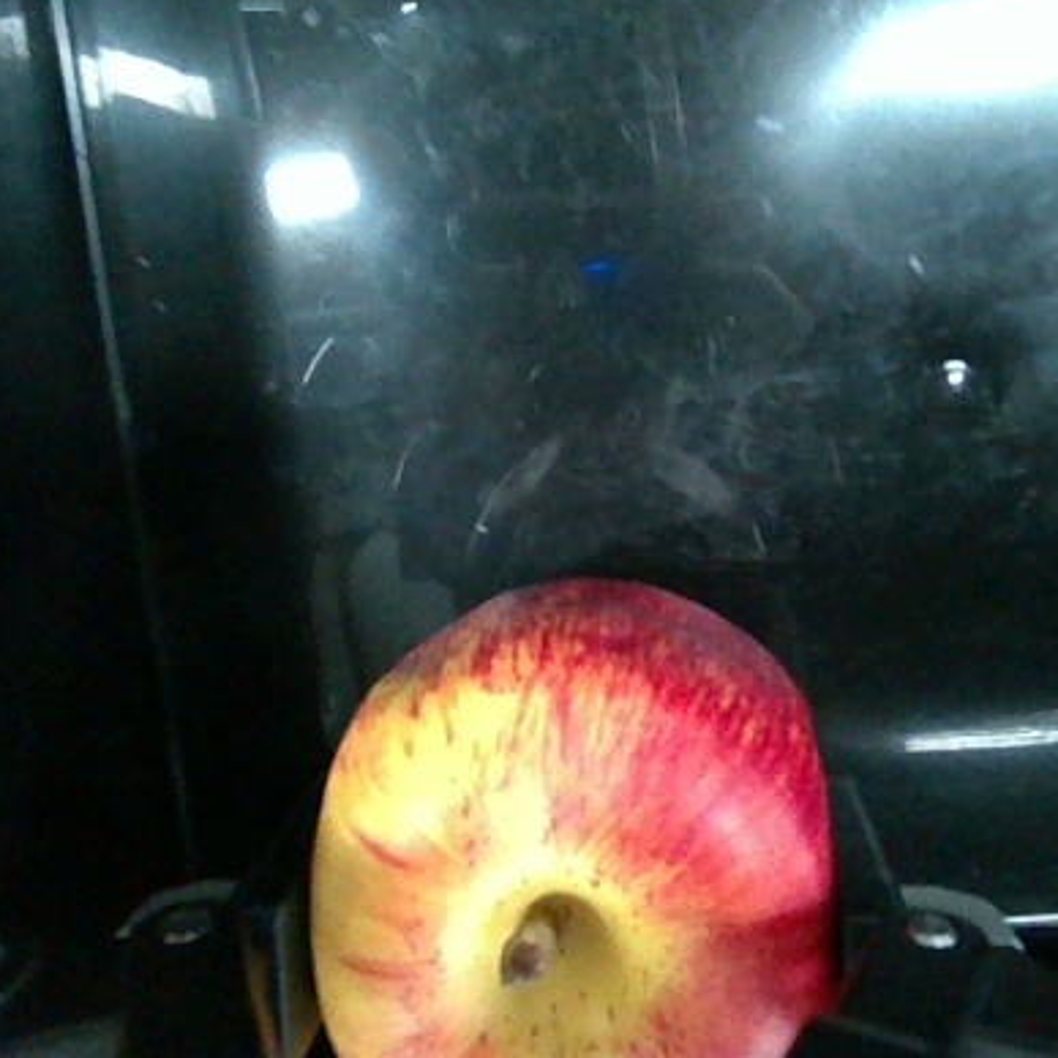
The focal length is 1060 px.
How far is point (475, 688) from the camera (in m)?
0.120
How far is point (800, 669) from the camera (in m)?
0.197
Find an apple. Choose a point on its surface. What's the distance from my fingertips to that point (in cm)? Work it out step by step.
Where the fingertips would meet: pixel (585, 858), depth ≈ 16.4 cm
Apple: pixel (573, 863), depth ≈ 11.5 cm
Forward = object depth - fingertip depth = 11.5 - 16.4 = -4.9 cm
Right of the fingertips ≈ 0.2 cm
Down from the fingertips ≈ -1.8 cm
Straight-line distance = √(forward² + right² + down²) = √((-4.9)² + 0.2² + (-1.8)²) = 5.2 cm
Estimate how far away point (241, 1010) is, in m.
0.093
